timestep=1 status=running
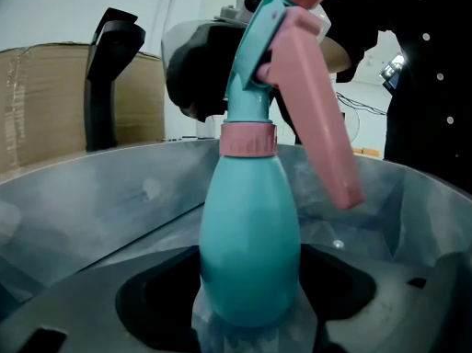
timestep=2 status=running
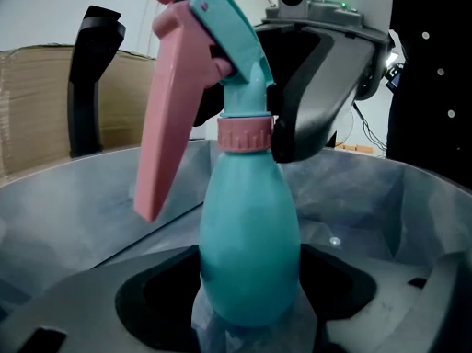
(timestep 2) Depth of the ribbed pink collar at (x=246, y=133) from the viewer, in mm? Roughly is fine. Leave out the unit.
45
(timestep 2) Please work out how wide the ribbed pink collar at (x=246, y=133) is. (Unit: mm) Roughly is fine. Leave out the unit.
12
